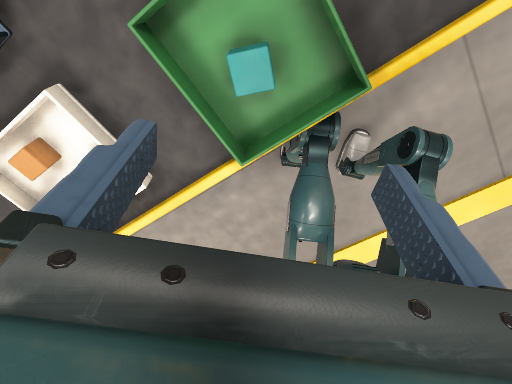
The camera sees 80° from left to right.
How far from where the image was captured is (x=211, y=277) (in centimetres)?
6.0

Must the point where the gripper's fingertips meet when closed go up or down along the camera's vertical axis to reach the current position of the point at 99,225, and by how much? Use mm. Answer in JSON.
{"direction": "down", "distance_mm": 26}

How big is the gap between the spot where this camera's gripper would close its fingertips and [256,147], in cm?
28.0

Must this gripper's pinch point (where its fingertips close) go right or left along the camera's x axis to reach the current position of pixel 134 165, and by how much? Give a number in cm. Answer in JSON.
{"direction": "left", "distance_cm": 5.5}

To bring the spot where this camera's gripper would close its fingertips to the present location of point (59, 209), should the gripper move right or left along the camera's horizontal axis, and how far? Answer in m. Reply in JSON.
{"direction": "left", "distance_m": 0.061}

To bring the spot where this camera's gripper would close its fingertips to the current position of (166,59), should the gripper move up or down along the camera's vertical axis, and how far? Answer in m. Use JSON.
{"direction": "up", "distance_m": 0.142}

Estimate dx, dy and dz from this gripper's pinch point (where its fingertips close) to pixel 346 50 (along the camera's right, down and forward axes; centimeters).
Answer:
(9.9, -15.0, 20.8)

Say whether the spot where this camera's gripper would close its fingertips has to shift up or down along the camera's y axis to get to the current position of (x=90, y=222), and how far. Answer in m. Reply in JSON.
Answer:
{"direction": "down", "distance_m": 0.024}

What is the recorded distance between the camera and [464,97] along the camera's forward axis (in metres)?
1.14

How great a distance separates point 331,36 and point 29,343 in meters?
0.40

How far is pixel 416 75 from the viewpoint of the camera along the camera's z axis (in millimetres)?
1104

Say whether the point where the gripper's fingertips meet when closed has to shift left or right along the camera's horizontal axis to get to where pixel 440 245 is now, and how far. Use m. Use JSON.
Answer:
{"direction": "right", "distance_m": 0.055}

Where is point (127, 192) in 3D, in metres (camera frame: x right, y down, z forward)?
(-0.049, 0.000, 0.117)

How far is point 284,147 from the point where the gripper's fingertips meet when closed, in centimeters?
105.3

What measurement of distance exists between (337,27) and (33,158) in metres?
0.43

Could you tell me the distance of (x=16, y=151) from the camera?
1.523ft

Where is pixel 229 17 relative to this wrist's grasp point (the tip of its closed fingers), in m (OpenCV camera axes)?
(-0.038, -0.189, 0.208)

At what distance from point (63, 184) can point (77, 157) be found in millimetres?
433

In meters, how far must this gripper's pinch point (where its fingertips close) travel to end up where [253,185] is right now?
1.24

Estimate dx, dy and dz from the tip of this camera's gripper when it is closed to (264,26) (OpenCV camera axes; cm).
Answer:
(0.3, -18.1, 21.2)
